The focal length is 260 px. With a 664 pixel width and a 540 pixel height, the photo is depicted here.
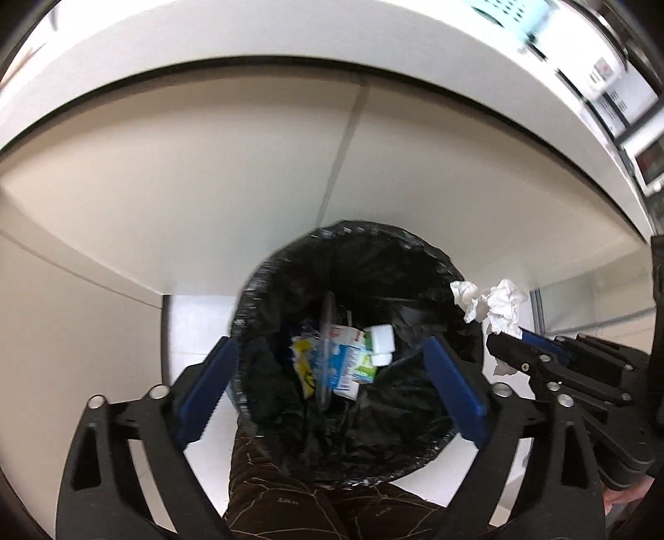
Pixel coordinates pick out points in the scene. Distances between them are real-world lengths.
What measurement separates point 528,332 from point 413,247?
0.527 feet

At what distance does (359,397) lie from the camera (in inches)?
16.23

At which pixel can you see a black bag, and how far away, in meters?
(257, 282), 0.223 meters

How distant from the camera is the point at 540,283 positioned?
822 mm

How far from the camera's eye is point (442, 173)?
0.662ft

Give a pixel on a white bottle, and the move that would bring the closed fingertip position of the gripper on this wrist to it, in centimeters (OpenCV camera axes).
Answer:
(379,339), offset (8.4, 7.6, 28.4)

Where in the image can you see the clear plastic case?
(325, 332)

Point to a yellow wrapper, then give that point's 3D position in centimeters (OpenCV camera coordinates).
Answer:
(303,366), at (-4.3, 15.2, 39.7)

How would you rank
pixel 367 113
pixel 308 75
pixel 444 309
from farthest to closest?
pixel 444 309
pixel 367 113
pixel 308 75

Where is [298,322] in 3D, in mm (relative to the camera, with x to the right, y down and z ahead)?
(-54, 84, 431)

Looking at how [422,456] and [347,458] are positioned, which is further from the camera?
[347,458]

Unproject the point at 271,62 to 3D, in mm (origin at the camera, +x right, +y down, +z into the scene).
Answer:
(-31, -113, 100)

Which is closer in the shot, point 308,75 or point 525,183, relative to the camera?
point 308,75

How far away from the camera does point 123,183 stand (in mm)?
171

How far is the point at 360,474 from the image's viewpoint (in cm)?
20.0

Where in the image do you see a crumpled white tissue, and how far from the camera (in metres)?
[494,301], 0.136 metres

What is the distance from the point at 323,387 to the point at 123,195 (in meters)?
0.39

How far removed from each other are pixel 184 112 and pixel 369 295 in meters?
0.33

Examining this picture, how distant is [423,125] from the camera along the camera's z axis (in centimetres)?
14.9

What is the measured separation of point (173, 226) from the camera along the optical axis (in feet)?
0.89

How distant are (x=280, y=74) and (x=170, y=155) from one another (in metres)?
0.11

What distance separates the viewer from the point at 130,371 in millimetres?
451
